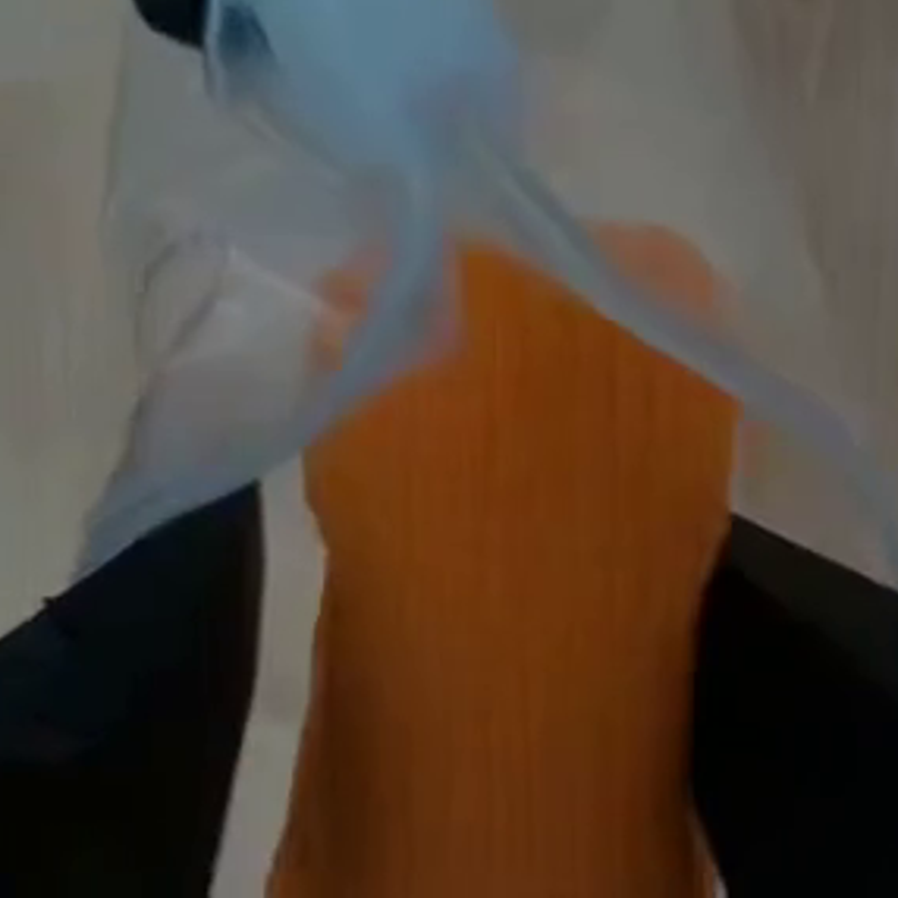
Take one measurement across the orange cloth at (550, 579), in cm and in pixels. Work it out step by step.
Real span ~ 3.1 cm
Opposite edges: (328, 567), (705, 589)
Apparent span = sqrt((705 - 328)**2 + (589 - 567)**2) = 378 px
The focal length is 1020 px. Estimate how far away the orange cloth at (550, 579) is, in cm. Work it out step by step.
Distance from the camera = focal length * real span / apparent span = 1020 * 3.1 / 378 = 8.4 cm
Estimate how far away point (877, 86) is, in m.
0.188
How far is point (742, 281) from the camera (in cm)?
20.1
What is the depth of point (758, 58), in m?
0.197
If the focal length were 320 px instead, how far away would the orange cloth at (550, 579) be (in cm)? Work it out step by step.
Distance from the camera = focal length * real span / apparent span = 320 * 3.1 / 378 = 2.6 cm
